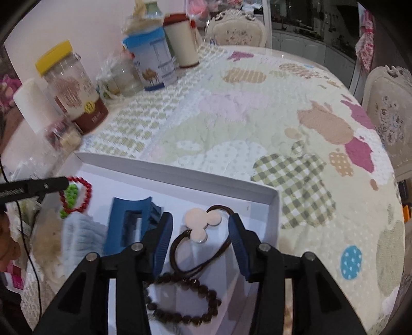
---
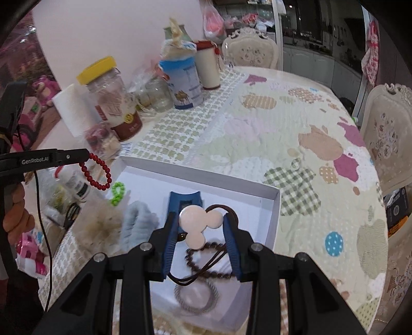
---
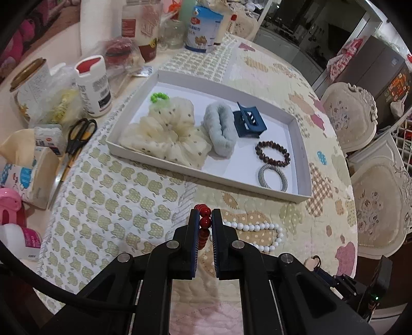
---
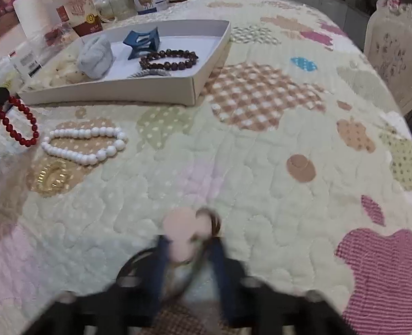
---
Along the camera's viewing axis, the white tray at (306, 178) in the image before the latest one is 255 millimeters out.
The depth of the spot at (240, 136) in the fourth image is 175 millimeters.
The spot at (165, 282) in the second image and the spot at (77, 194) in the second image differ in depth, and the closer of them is the spot at (165, 282) in the second image.
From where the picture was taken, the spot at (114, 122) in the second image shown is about 382 millimeters away.
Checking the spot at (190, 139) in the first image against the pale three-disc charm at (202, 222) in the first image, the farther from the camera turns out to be the spot at (190, 139) in the first image.
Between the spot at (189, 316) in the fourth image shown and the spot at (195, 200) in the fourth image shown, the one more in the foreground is the spot at (189, 316) in the fourth image shown.
